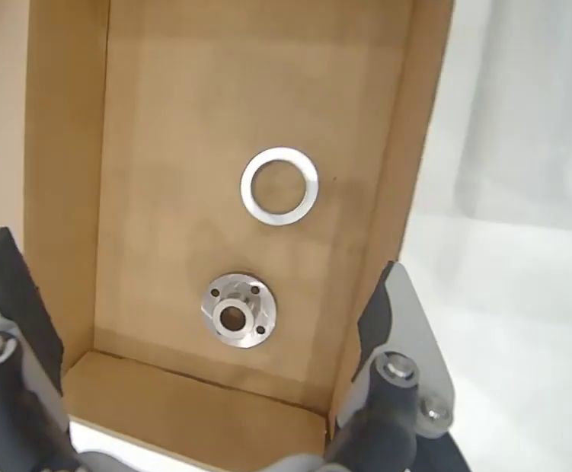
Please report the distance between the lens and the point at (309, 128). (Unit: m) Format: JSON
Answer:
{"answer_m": 0.244}
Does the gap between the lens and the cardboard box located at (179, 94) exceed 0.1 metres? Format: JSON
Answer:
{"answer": true}
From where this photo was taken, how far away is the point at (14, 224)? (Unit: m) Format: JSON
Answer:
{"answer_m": 0.219}
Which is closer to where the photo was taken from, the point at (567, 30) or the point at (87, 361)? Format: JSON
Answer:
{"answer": "point at (567, 30)"}
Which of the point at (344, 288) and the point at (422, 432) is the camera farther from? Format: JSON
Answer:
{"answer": "point at (344, 288)"}
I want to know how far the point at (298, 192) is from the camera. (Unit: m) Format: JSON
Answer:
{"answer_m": 0.252}
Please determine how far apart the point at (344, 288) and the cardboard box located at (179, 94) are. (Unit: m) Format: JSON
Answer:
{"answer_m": 0.176}
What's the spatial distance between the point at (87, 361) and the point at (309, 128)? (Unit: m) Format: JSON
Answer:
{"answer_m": 0.253}
